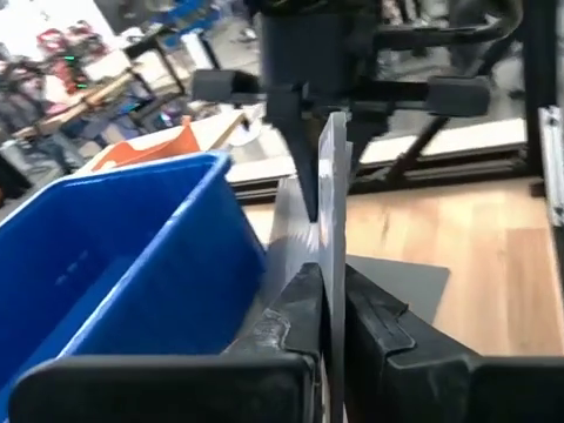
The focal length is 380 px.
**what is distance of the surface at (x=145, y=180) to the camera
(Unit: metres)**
0.609 m or so.

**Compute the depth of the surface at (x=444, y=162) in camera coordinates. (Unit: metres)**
About 0.662 m from the camera.

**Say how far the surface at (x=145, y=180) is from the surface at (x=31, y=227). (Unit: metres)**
Just about 0.228 m.

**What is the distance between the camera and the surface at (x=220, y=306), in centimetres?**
Somewhere near 52.0 cm.

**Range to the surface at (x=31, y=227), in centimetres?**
I'd estimate 65.4 cm.

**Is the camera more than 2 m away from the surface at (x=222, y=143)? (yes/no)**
No

